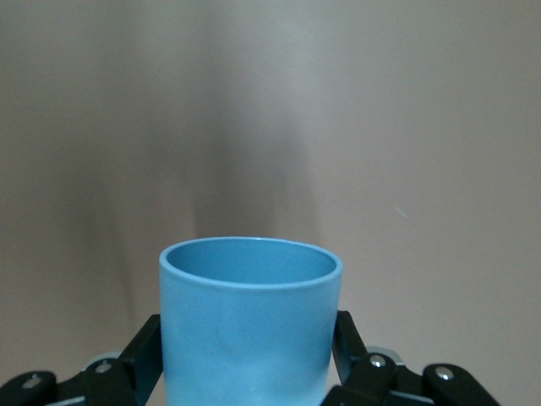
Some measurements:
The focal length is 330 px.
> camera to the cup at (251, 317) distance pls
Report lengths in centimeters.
11.2 cm
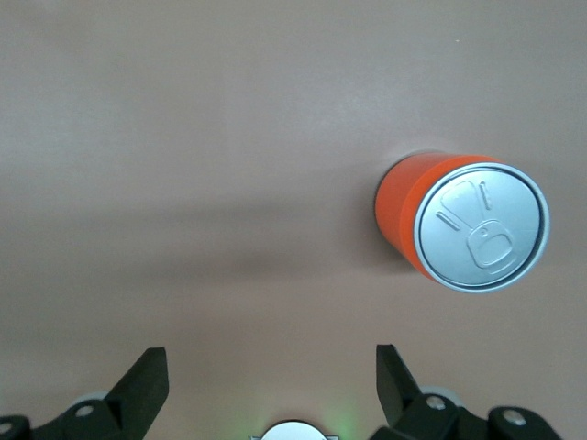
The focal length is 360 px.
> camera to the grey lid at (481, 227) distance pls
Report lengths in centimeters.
43.1 cm
